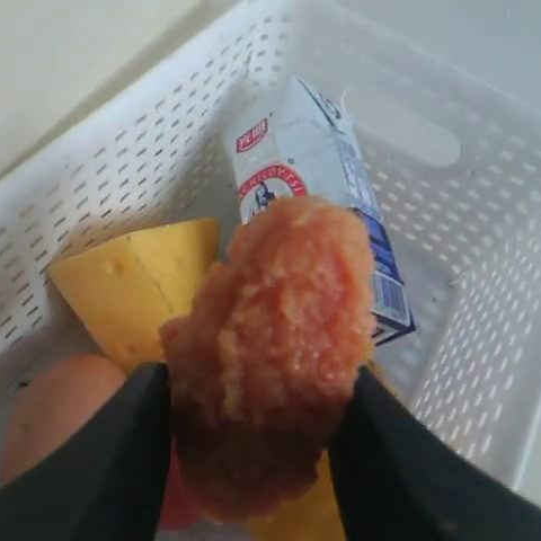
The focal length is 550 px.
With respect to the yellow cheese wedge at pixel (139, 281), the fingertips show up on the right side of the frame.
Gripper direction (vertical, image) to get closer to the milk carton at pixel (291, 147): up.
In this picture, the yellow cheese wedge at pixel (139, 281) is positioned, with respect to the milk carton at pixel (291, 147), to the left.
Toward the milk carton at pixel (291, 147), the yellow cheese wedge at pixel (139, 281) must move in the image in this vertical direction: up.
